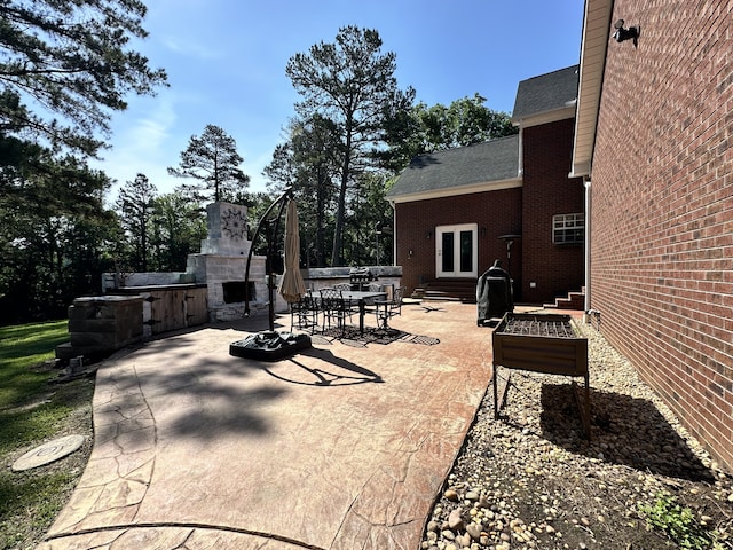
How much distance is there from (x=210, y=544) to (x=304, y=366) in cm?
311

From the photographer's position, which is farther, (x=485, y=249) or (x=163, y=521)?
(x=485, y=249)

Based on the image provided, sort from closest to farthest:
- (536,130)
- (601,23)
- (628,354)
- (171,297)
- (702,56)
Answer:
(702,56), (628,354), (601,23), (171,297), (536,130)

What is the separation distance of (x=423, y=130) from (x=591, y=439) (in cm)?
2483

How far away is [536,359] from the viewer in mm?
2771

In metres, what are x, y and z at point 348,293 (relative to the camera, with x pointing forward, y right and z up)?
(7.28, -0.41, -0.44)

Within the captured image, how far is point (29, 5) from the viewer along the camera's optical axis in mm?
8148

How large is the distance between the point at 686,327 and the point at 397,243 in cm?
1280

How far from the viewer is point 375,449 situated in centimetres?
250

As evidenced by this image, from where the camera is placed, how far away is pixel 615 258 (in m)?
5.21

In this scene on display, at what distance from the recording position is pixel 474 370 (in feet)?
14.4

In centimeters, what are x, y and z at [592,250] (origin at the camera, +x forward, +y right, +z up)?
(753, 545, 59)

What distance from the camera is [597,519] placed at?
1.76m

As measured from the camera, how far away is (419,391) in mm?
3689

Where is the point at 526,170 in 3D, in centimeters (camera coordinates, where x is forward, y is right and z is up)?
(1170, 599, 393)

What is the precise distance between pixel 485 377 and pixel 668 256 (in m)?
2.32

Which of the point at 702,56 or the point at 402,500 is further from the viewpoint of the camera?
the point at 702,56

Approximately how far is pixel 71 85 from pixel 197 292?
24.6ft

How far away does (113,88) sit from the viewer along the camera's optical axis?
9539 millimetres

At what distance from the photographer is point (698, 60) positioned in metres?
2.56

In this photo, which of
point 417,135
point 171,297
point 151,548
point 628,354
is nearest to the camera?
point 151,548

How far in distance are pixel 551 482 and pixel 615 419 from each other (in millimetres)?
1392

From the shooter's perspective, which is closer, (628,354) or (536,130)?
(628,354)
